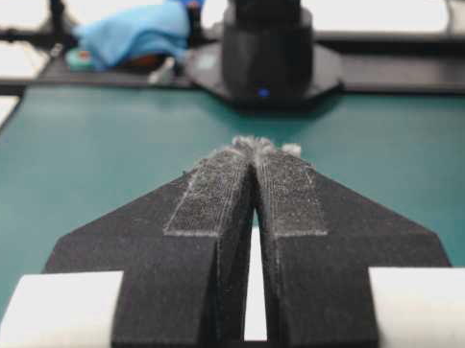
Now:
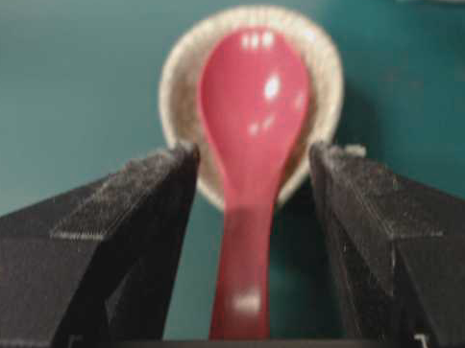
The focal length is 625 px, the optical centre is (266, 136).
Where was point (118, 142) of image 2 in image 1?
out of view
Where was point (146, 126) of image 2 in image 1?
out of view
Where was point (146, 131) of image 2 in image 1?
out of view
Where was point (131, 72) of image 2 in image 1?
out of view
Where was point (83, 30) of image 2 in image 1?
out of view
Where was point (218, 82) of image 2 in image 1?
out of view
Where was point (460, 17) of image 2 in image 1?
out of view
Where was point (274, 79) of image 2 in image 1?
out of view
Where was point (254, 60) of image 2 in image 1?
out of view
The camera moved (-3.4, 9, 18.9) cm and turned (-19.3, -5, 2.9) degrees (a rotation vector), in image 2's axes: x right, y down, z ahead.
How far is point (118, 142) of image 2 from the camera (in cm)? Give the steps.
Match in image 1: out of view, so can't triangulate
Depth by eye ≈ 23.1 cm
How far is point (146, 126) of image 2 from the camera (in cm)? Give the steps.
Match in image 1: out of view, so can't triangulate
Depth by eye ≈ 23.5 cm
